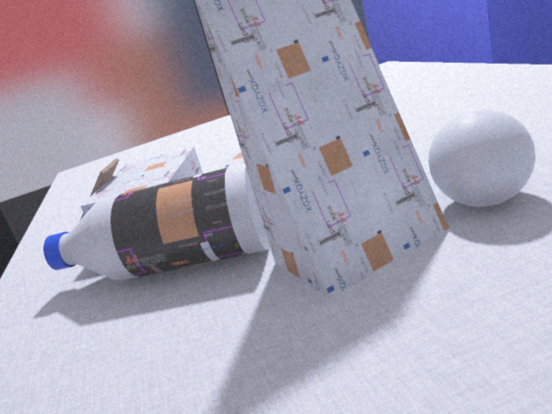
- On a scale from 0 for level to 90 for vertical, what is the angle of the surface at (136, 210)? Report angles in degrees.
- 40°
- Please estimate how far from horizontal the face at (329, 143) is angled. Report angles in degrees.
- 70°
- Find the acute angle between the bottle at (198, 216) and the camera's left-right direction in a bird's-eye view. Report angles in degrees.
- 3°
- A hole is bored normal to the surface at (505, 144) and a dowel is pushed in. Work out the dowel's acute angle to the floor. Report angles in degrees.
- 27°
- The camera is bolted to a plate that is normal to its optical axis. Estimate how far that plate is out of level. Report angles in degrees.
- 69°
